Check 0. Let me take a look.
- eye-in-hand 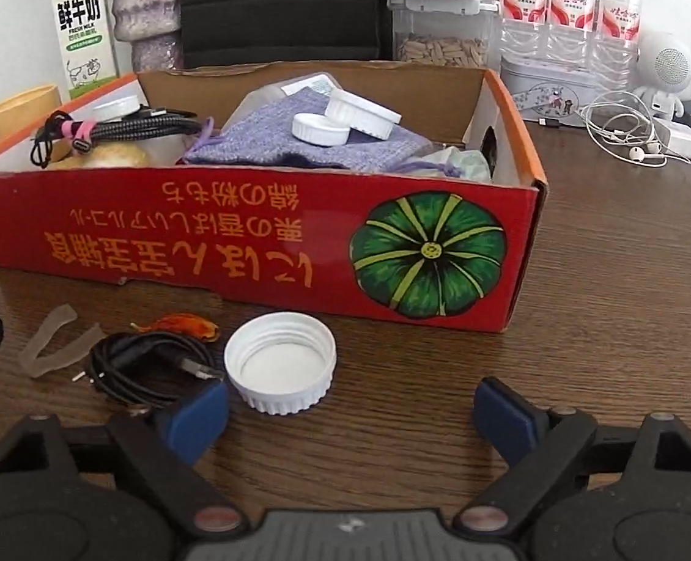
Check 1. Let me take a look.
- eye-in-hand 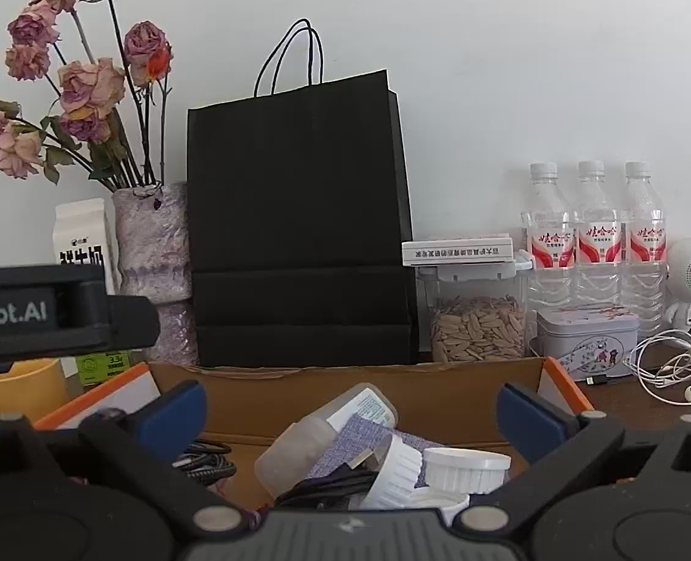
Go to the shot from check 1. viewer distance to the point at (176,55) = 60 cm
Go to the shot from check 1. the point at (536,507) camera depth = 6 cm
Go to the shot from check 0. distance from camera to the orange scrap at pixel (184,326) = 19 cm
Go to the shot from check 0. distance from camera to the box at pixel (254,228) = 18 cm
